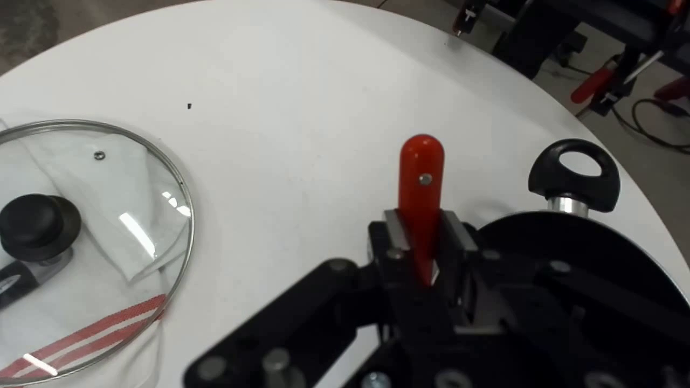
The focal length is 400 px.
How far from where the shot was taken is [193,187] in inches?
16.47

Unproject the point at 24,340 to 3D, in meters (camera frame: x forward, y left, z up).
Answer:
(0.347, 0.281, -0.128)

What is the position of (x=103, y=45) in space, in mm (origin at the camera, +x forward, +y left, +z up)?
(458, 279, 173)

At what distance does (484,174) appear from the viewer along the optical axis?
0.46 m

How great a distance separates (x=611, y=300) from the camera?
0.348ft

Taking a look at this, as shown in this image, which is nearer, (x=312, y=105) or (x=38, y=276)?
(x=38, y=276)

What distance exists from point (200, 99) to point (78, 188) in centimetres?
15.6

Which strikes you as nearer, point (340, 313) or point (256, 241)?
point (340, 313)

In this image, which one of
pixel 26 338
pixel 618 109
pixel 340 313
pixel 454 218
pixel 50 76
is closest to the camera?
pixel 340 313

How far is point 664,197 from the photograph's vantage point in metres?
1.43

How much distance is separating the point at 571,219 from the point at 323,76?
12.24 inches

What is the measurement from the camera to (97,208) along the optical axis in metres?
0.37

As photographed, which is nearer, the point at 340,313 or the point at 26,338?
the point at 340,313

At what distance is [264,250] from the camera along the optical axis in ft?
1.33

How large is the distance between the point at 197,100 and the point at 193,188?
4.23 inches

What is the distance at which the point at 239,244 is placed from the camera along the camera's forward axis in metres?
0.41

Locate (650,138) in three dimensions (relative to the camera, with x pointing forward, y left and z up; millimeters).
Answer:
(1494, -1152, 213)

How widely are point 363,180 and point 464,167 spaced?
0.12 meters

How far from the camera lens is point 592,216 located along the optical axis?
46.2 centimetres

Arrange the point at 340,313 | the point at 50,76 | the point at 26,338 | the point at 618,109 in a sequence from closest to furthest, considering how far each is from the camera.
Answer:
the point at 340,313 → the point at 26,338 → the point at 50,76 → the point at 618,109

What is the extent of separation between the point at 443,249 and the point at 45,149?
1.372 feet

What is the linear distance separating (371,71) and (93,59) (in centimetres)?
32.2

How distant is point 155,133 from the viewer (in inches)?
17.00
